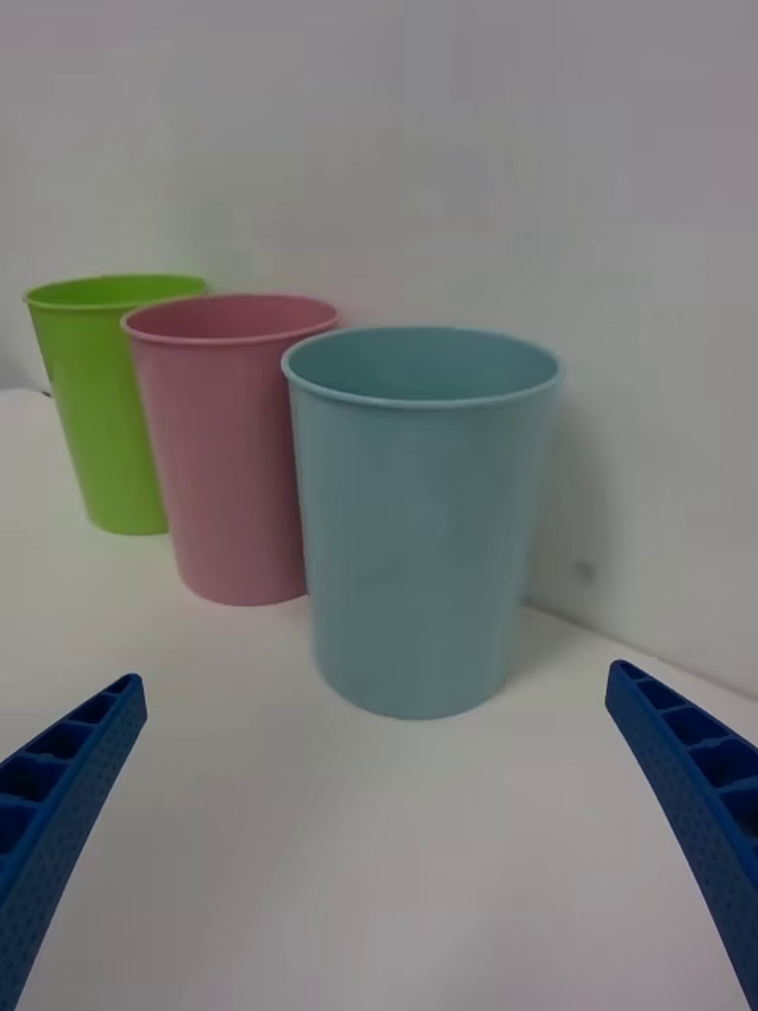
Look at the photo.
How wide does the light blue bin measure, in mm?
142mm
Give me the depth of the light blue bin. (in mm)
344mm
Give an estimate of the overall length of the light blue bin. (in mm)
273mm
